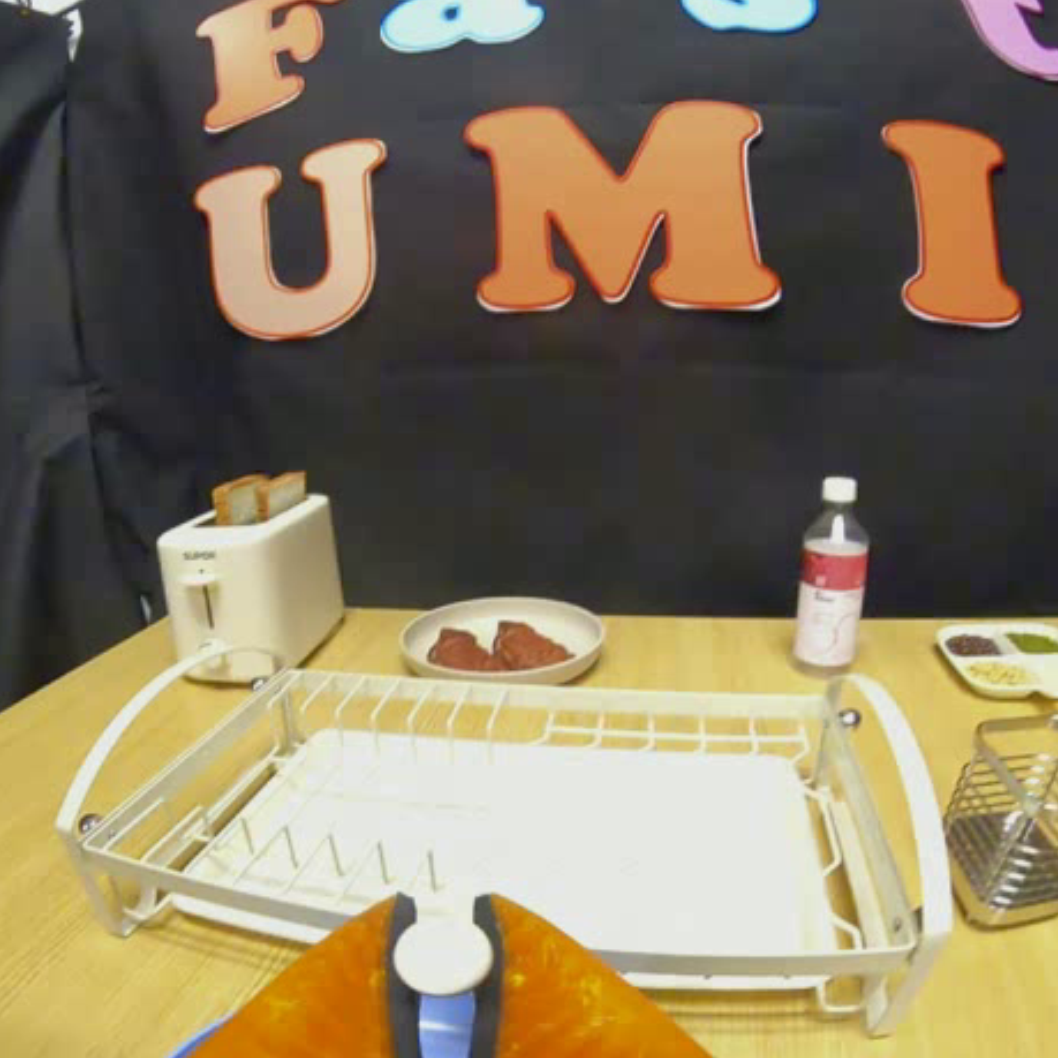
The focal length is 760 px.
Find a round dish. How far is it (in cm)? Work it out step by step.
Pixel: (565, 623)
Edges: (402, 640), (602, 640)
Size in the image = 602 - 402 = 200 px
Real size ≈ 19.1 cm
Depth = focal length * real size / size in the image = 760 * 19.1 / 200 = 72.6 cm
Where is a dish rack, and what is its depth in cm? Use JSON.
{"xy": [658, 812], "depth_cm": 41.7}
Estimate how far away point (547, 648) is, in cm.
67.7
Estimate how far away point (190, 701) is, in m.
0.631
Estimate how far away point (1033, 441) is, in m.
0.635
